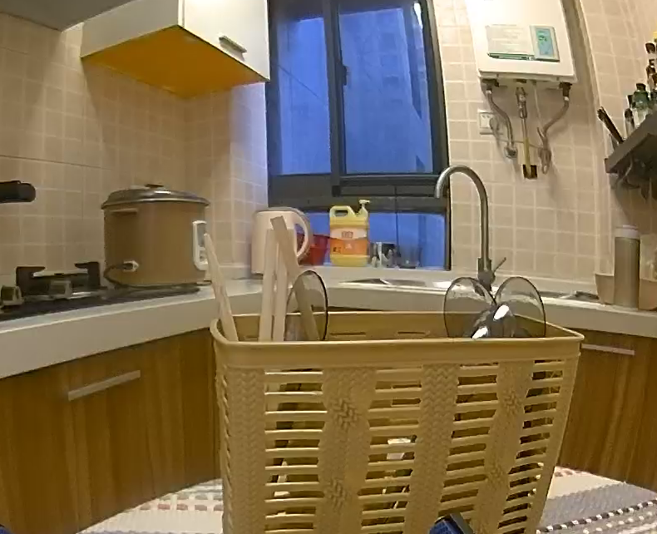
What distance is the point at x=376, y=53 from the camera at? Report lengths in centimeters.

Approx. 193.3 cm.

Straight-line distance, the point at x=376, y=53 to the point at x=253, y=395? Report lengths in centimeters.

Approx. 197.7 cm.

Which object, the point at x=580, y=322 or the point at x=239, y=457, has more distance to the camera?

The point at x=580, y=322.

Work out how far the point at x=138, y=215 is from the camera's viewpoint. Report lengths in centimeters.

Approx. 115.3 cm.

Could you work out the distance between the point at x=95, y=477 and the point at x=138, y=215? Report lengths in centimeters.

Approx. 70.9 cm.

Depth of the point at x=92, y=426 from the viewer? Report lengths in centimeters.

Approx. 59.1 cm.

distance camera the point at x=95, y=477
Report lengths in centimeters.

Approx. 58.9 cm.

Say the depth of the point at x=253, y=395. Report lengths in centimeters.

Approx. 19.7 cm.

